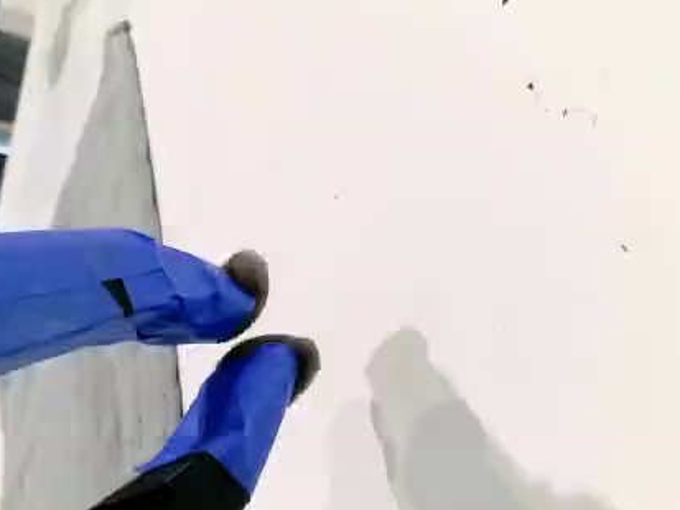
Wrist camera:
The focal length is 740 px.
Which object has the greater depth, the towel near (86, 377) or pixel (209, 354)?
the towel near (86, 377)
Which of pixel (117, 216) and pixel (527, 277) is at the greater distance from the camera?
pixel (117, 216)
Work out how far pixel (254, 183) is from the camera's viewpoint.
~0.234 m
